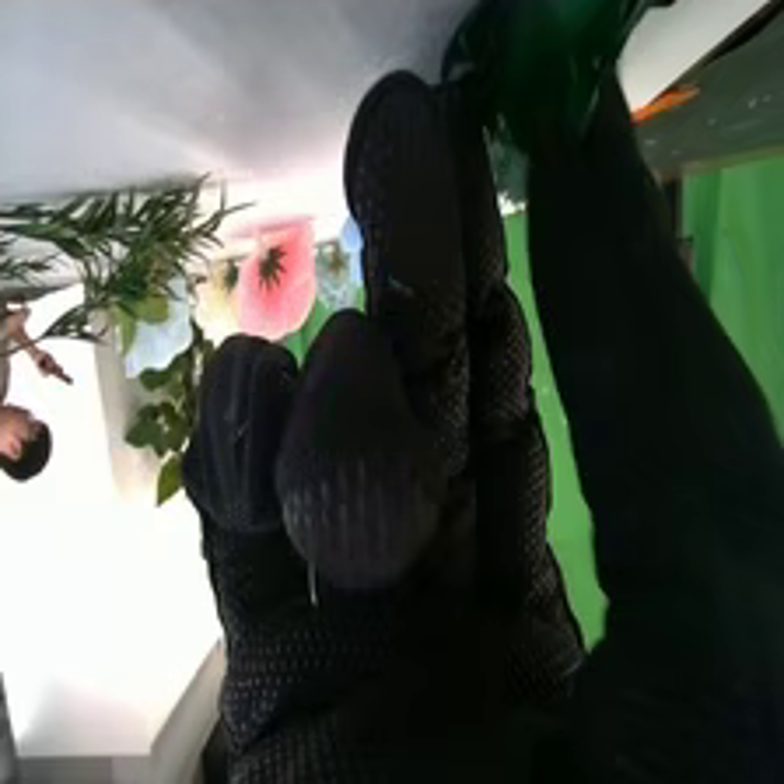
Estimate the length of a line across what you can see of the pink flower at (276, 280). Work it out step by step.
True size ≈ 4.2 cm
Edge pixels: (239, 280), (313, 280)
Size in pixels = 313 − 239 = 74 px
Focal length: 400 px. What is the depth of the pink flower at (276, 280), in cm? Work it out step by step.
Depth = focal length × true size ÷ size in pixels = 400 × 4.2 ÷ 74 = 22.7 cm
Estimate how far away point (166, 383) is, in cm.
267.9
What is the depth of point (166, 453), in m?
2.699
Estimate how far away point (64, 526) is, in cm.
252.9
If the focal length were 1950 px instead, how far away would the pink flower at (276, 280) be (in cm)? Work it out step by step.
Depth = focal length × true size ÷ size in pixels = 1950 × 4.2 ÷ 74 = 110.7 cm
